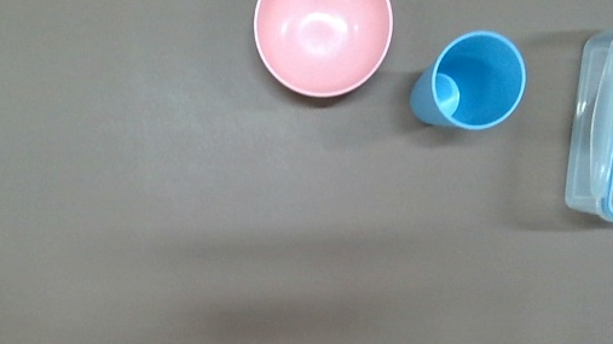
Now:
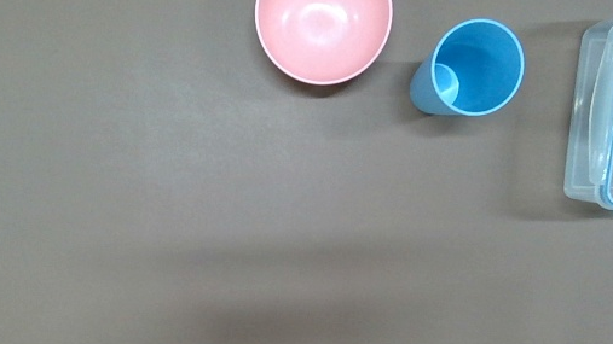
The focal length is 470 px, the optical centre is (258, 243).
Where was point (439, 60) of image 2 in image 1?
[440, 71]
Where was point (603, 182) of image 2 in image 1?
[605, 195]
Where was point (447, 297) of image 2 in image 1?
[448, 308]
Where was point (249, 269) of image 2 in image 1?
[249, 280]
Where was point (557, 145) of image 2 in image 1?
[559, 155]
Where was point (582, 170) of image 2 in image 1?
[583, 181]
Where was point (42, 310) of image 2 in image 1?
[41, 321]
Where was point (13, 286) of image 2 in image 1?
[12, 297]
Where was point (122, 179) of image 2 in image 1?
[121, 190]
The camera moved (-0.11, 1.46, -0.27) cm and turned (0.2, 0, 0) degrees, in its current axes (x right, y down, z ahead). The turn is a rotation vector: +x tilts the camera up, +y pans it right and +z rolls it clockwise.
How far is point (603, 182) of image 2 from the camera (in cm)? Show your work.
Same point in image 1: (605, 195)
Lens distortion: small
Without the rotation = (605, 195) rotated by (-0.2, 0, 0) degrees = (605, 197)
Shift in y = 197 − 182 = 15 px
Pixels from centre = 197 − 243 = -46 px
Depth = (focal length × move down − pixels from centre × move ahead) / shift = (470 × 1.46 − (-46) × (-0.27)) / 15 = (686.2 − 12.42) / 15 = 673.78 / 15 = 44.9 cm
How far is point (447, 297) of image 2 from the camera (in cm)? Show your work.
Same point in image 1: (448, 308)
Lens distortion: small
Without the rotation = (448, 308) rotated by (-0.2, 0, 0) degrees = (448, 310)
Shift in y = 310 − 297 = 13 px
Pixels from centre = 310 − 243 = 67 px
Depth = (focal length × move down − pixels from centre × move ahead) / shift = (470 × 1.46 − 67 × (-0.27)) / 13 = (686.2 − (-18.09)) / 13 = 704.29 / 13 = 54.2 cm
